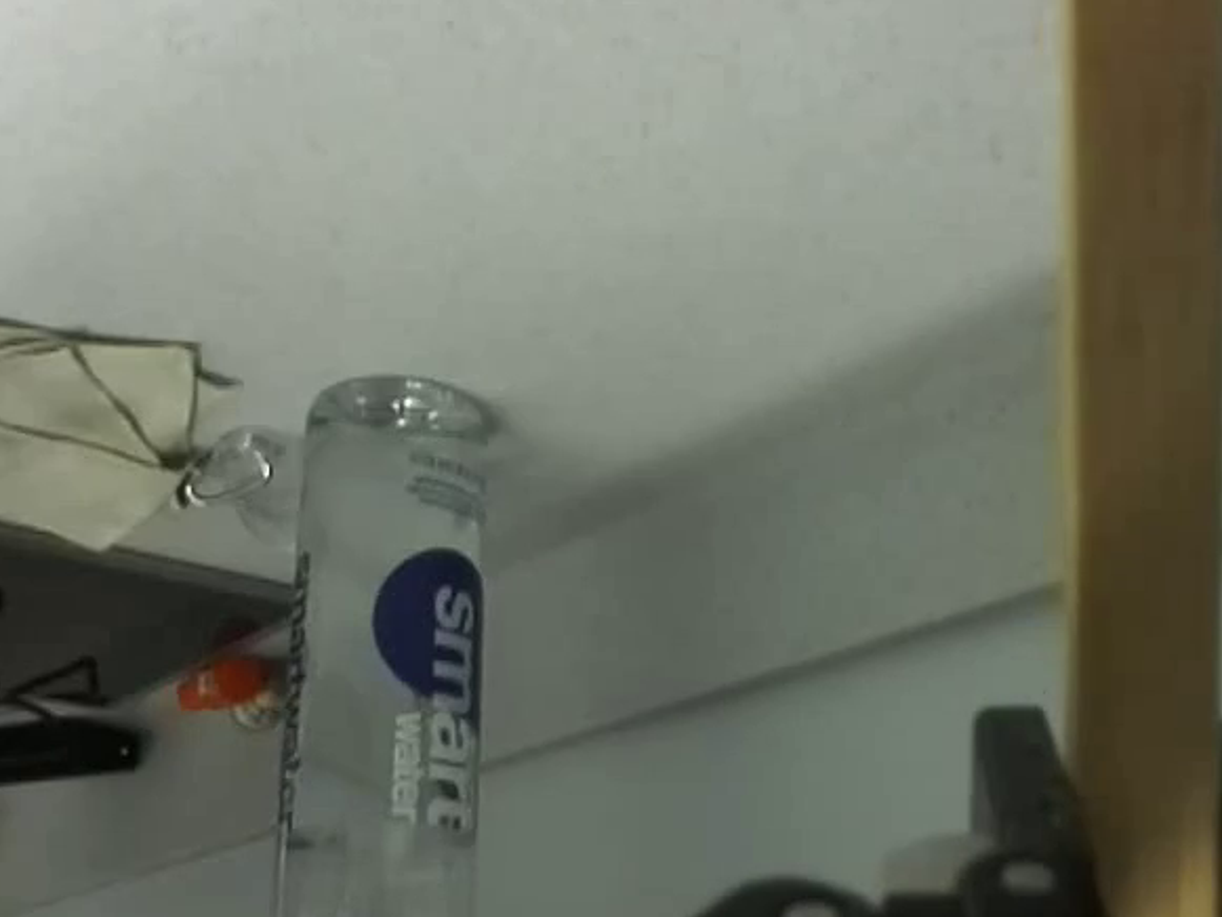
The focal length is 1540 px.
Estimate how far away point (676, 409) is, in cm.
64.4
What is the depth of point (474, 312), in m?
0.568
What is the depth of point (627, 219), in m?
0.515
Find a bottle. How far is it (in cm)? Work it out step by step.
Position in the image: (381, 680)
Edges: (285, 754), (476, 763)
Size in the image = sqrt((476 - 285)^2 + (763 - 754)^2) = 191 px
Physical size ≈ 6.9 cm
Distance from the camera = focal length * physical size / size in the image = 1540 * 6.9 / 191 = 55.6 cm
